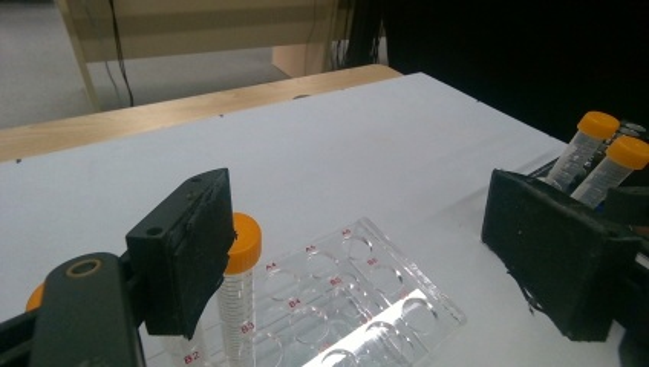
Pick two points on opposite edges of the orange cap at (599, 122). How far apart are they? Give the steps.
Physical span ≈ 1.8 cm
Edge pixels: (592, 137), (604, 114)
Apparent span = sqrt((604 - 592)^2 + (137 - 114)^2) = 26 px
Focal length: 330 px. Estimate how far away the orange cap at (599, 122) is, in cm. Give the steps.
Depth = focal length * physical span / apparent span = 330 * 1.8 / 26 = 22.8 cm
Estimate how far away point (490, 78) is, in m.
1.127
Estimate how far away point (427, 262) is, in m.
0.277
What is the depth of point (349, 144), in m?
0.402
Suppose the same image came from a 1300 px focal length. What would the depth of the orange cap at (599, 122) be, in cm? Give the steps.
Depth = focal length * physical span / apparent span = 1300 * 1.8 / 26 = 90.0 cm
